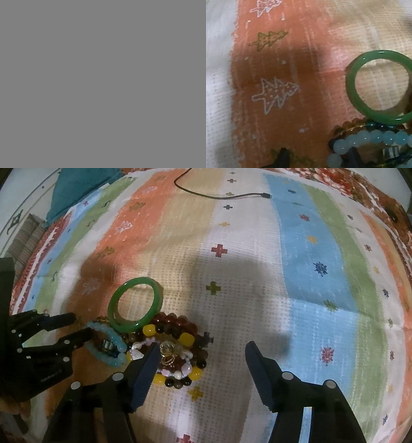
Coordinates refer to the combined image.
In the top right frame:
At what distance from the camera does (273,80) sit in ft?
0.499

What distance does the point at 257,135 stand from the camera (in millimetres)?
130

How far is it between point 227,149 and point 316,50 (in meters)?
0.120

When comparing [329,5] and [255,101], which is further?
[329,5]

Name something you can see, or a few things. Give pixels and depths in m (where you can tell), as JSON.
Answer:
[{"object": "blue bracelet", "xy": [373, 136]}, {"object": "striped cloth", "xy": [287, 45], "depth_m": 0.166}, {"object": "green bangle", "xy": [387, 86]}]

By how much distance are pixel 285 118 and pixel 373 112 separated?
0.230ft

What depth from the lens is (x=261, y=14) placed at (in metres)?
0.195

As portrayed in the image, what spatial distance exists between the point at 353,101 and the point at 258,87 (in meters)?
0.084

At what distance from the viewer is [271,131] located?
13.1 centimetres

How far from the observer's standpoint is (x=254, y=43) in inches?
6.77

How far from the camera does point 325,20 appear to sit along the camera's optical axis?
179 millimetres

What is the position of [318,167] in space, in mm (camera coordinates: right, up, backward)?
(7, -61, -116)

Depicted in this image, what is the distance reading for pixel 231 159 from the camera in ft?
0.395

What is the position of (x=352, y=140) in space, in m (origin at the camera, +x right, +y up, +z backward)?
(0.033, -0.041, -0.118)

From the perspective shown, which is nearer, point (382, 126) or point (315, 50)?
point (382, 126)

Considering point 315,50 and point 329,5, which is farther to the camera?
point 329,5

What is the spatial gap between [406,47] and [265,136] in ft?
0.531

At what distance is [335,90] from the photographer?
144mm
